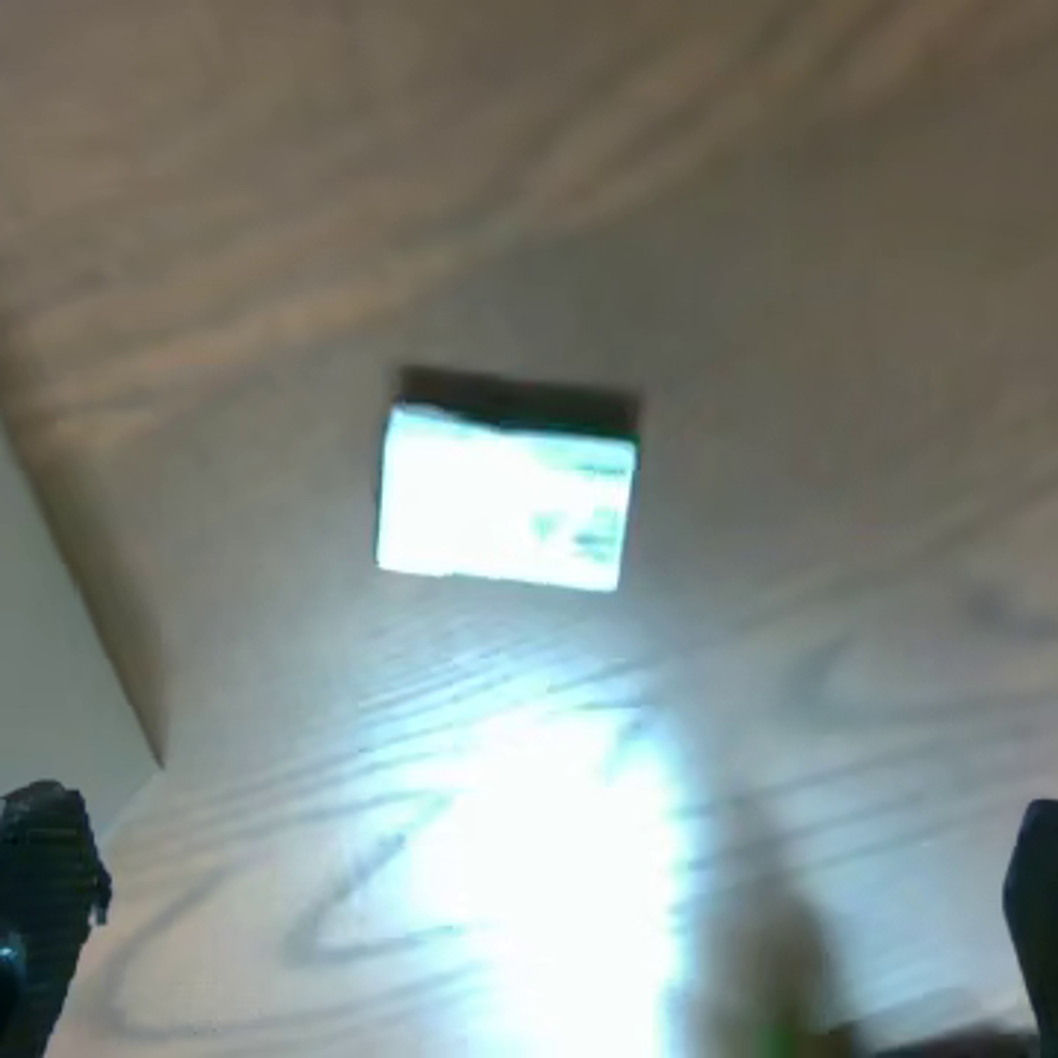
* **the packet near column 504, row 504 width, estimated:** 9 centimetres
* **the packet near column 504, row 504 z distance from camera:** 33 centimetres
